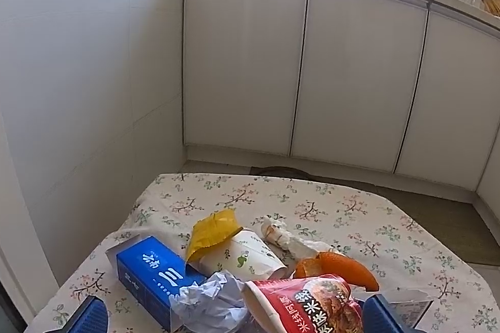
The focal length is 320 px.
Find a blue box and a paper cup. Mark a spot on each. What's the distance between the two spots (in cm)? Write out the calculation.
Blue box: pixel (150, 282), depth ≈ 32.3 cm
Paper cup: pixel (247, 260), depth ≈ 34.5 cm
Difference across the image ≈ 10.6 cm
Depth difference = 34.5 - 32.3 = 2.2 cm
Distance = √(difference across the image² + depth difference²) = √(10.6² + 2.2²) = 10.8 cm
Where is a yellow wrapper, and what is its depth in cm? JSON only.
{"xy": [211, 232], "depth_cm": 36.5}
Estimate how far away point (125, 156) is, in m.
0.737
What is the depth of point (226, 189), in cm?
54.3
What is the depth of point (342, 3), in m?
0.771
